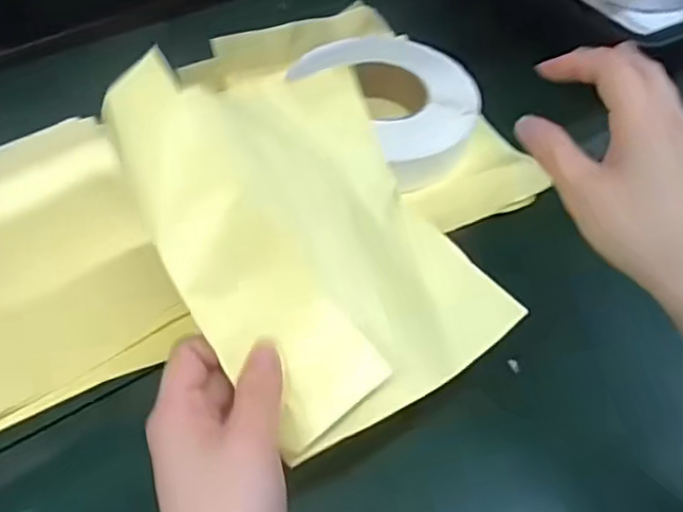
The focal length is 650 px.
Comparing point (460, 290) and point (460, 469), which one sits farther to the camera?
point (460, 469)

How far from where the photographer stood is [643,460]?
492 millimetres

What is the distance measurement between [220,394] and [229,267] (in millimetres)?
58

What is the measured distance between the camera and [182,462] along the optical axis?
0.261m

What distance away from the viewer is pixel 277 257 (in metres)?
0.299

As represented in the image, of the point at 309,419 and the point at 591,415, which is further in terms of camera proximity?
the point at 591,415

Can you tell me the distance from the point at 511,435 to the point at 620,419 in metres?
0.083

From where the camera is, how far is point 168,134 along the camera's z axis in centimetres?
28.0

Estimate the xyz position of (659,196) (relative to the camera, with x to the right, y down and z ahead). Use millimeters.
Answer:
(145, -29, 315)

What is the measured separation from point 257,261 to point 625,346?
32.5cm

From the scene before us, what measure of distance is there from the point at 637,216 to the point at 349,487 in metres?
0.353

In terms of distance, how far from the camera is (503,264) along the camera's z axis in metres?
0.560

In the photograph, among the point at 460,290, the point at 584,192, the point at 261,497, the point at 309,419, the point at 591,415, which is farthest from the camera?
the point at 591,415

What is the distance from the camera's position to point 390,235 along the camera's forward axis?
0.372 meters

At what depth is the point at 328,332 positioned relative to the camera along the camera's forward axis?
308 mm

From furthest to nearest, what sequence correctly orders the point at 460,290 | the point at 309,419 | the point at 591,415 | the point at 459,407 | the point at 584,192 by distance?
the point at 459,407 > the point at 591,415 > the point at 460,290 > the point at 584,192 > the point at 309,419

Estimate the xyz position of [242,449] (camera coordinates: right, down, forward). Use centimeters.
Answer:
(-4.0, 7.6, 26.4)

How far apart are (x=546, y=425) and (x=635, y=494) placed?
0.072 meters

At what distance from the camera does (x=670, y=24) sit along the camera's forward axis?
0.593 metres

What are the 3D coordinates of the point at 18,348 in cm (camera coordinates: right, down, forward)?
(-23.9, 6.9, 46.7)

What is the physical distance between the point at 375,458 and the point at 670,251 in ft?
1.108

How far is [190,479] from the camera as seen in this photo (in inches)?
10.17

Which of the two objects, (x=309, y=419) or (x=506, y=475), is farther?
(x=506, y=475)
